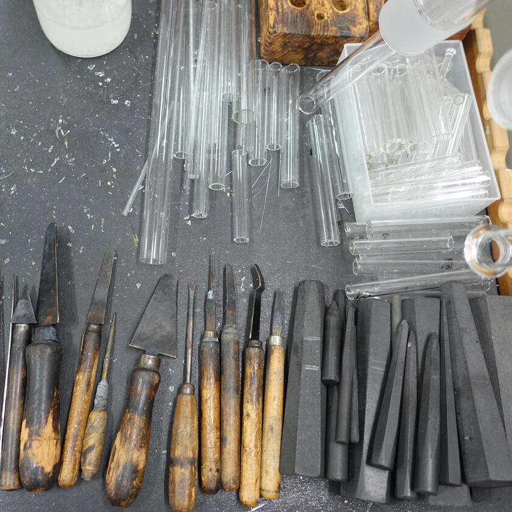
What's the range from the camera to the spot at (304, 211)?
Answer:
27 inches
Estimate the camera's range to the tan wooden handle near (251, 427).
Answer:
22 inches
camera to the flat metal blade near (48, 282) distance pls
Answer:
24 inches
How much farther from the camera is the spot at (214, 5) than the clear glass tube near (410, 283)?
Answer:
4 inches
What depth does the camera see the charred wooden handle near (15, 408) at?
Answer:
22 inches
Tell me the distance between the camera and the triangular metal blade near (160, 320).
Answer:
24 inches
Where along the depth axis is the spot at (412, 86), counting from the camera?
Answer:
26 inches
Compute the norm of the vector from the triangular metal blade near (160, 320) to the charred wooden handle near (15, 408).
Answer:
6 inches
